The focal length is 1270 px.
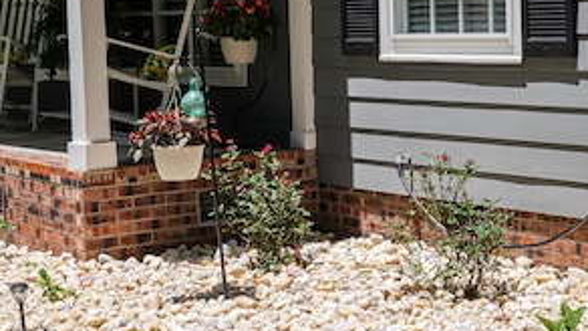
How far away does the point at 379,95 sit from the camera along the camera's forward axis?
257 inches

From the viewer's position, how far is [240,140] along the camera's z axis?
25.5 ft

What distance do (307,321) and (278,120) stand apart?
2362 mm

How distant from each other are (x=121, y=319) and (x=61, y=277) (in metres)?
0.95

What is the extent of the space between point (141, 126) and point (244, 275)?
3.13ft

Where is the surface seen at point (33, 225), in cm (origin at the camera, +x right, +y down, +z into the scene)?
(-142, 32, 694)

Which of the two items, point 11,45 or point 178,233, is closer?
point 178,233

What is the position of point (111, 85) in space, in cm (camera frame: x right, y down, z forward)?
(-129, -56, 897)

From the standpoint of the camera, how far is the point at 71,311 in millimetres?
5576

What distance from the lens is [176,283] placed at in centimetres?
605

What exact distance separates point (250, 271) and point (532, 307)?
158cm

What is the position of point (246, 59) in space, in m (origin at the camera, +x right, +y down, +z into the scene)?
(-0.27, -0.61, 7.26)

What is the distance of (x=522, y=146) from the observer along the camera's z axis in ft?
18.9

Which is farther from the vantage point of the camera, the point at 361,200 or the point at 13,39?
the point at 13,39

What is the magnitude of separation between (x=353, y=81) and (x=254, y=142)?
3.70ft

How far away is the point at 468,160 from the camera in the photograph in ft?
19.8

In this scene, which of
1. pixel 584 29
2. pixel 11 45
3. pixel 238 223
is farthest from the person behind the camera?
pixel 11 45

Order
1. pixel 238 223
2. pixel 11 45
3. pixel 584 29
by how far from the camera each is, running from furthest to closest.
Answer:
pixel 11 45, pixel 238 223, pixel 584 29

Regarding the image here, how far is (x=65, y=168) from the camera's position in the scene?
6.58m

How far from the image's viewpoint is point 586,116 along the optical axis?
5.41 m

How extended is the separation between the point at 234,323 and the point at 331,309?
44 centimetres

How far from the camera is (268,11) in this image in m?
7.24
